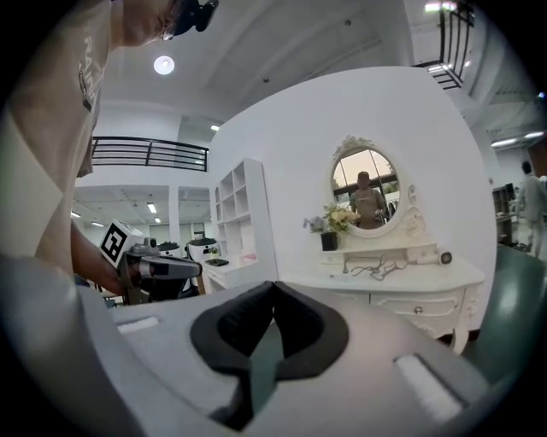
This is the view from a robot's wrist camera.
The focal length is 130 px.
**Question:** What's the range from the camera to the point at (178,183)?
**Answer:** About 258.7 cm.

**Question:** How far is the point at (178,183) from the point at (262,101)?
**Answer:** Approximately 251.3 cm.

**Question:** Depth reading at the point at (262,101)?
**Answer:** The depth is 151.9 cm.

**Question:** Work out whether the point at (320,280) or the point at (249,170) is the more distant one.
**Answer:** The point at (249,170) is the farther one.

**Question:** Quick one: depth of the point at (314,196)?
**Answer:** The point at (314,196) sits about 105.0 cm away.

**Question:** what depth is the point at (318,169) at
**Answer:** It's roughly 100.5 cm from the lens.

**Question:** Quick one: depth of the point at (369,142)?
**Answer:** Depth: 69.0 cm.

